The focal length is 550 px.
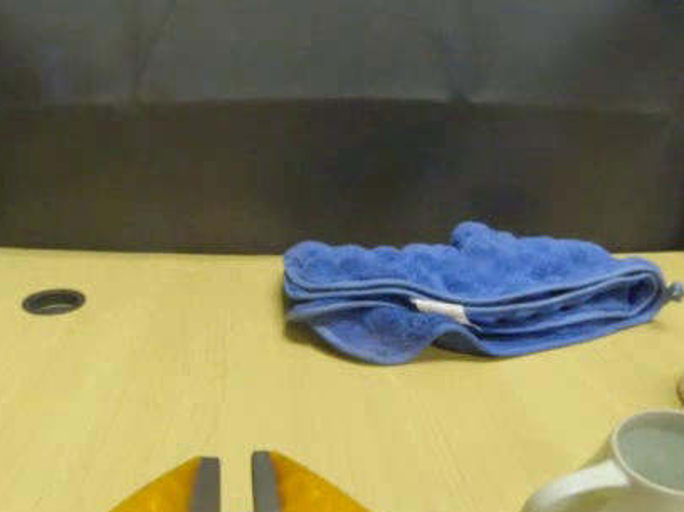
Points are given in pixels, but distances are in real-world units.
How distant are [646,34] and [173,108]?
0.56 meters

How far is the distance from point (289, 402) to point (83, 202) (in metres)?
0.35

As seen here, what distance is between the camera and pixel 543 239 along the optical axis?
0.54m

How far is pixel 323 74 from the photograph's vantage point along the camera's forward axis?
0.50 metres

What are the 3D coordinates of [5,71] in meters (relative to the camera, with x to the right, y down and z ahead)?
(-0.327, -0.210, 0.428)

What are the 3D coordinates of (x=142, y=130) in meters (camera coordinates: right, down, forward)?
(-0.194, -0.142, 0.489)

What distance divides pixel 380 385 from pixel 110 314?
0.740 feet

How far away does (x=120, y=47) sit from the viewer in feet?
1.48

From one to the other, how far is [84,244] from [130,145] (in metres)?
0.14

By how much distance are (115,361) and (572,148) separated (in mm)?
521

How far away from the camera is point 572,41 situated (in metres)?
0.52

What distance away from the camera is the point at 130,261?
20.89 inches

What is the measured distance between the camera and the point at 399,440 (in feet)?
0.94

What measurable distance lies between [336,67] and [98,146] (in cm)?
25.6

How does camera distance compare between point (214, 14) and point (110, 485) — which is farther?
point (214, 14)

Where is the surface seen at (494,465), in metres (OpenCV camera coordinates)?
(0.087, 0.128, 0.264)

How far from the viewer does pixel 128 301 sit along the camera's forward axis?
43.5 cm

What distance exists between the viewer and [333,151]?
0.53 meters

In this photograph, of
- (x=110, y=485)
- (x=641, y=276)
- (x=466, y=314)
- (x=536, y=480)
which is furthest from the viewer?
(x=641, y=276)

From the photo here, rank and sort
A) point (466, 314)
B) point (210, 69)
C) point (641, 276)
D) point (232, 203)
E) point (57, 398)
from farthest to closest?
point (232, 203) > point (210, 69) > point (641, 276) > point (466, 314) > point (57, 398)

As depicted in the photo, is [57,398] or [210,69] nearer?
[57,398]

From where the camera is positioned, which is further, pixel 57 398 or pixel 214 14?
pixel 214 14

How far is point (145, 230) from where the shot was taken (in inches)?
21.19
